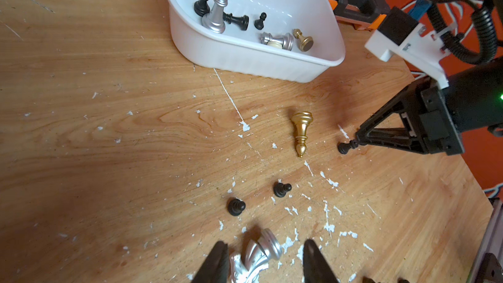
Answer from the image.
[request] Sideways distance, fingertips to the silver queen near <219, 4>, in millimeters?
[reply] For the silver queen near <219, 4>: 54 mm left.
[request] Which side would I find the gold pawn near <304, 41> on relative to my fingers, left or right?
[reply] My answer: right.
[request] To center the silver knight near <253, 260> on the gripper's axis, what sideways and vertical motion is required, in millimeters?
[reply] Go 9 mm left and 94 mm down.
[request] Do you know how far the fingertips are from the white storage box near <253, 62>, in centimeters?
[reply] roughly 20.5 cm
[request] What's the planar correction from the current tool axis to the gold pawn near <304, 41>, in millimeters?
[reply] You'd move 67 mm right and 60 mm up.
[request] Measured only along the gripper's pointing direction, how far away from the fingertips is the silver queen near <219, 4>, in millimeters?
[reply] 224 mm more.
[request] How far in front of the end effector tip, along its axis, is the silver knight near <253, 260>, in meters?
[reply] I'd say 0.057 m.
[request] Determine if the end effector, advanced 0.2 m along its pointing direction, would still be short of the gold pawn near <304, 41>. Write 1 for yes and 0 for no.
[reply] 1
